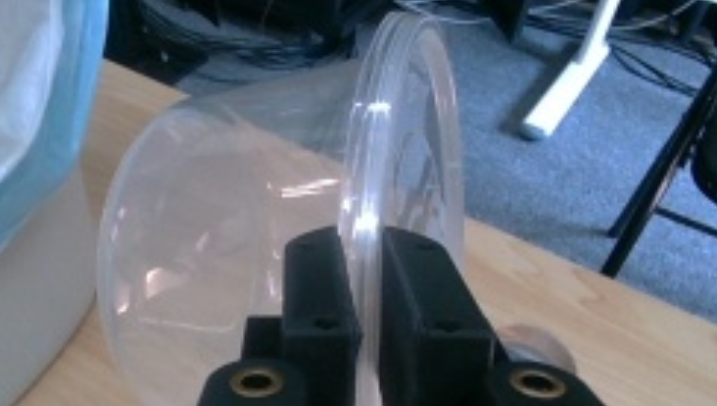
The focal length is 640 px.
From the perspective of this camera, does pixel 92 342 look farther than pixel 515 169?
No

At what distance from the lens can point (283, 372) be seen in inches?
2.83

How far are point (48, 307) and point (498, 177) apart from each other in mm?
1221

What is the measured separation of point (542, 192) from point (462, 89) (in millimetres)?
397

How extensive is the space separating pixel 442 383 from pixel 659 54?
6.540 ft

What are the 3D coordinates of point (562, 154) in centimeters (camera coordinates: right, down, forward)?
(45.4, -10.5, 150.4)

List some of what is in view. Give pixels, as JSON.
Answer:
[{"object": "clear plastic cup", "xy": [262, 236]}]

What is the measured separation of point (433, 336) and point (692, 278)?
1.315 metres

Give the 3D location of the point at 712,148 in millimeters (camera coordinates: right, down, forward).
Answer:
(421, -63, 815)

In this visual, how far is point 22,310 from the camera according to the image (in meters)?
0.267

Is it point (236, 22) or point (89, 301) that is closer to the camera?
point (89, 301)

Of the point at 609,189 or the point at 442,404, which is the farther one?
the point at 609,189

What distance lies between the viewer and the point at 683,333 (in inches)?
14.46

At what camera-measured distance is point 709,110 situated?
83.9 centimetres

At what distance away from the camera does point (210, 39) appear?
5.396 feet

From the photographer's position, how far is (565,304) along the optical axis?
14.73 inches

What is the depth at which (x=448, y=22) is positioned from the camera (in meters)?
1.926

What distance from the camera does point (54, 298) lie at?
11.45 inches
